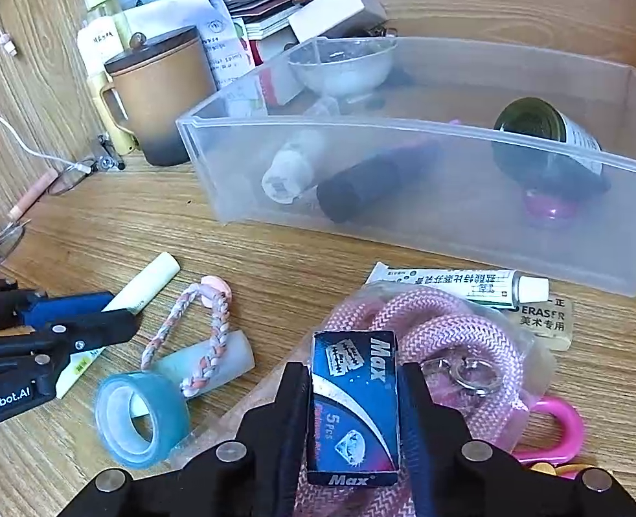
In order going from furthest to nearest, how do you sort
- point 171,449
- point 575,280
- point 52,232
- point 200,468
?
point 52,232 > point 575,280 > point 171,449 > point 200,468

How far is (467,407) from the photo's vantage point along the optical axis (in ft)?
0.371

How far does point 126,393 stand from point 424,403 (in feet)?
0.373

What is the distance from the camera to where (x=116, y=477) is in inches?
2.54

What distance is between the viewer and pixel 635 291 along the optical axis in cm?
14.6

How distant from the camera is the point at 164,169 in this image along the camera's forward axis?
1.145 feet

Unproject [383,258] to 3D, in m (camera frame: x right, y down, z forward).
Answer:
(0.034, 0.000, 0.205)

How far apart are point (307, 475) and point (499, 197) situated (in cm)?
12.9

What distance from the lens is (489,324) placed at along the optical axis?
133mm

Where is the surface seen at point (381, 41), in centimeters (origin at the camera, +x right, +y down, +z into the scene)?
(4.6, -16.7, 27.2)

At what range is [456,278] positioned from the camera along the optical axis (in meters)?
0.158

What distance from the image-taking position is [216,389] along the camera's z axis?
6.53 inches

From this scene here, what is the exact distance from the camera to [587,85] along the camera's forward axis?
0.703ft

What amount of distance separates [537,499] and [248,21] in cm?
38.8

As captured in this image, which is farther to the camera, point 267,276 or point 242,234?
point 242,234

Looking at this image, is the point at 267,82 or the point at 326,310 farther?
the point at 267,82

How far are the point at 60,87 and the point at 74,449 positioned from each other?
43.7 centimetres
